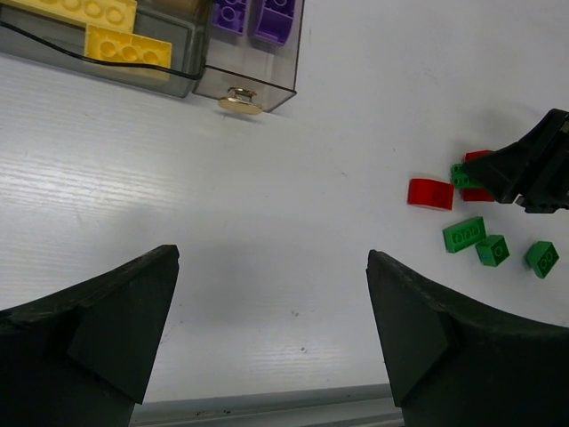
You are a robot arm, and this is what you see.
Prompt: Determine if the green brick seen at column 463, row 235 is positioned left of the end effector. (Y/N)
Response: N

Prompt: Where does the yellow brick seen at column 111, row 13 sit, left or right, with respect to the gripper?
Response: left

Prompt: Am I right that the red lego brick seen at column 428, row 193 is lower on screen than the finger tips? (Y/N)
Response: N

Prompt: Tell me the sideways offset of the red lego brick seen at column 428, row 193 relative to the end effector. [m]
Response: right 0.174

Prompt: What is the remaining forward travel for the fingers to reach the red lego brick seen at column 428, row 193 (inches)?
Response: 7.9

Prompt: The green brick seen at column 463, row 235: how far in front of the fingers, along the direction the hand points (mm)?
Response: 187

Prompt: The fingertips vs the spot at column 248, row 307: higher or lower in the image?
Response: higher

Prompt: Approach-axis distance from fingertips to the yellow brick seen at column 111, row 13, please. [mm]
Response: 224

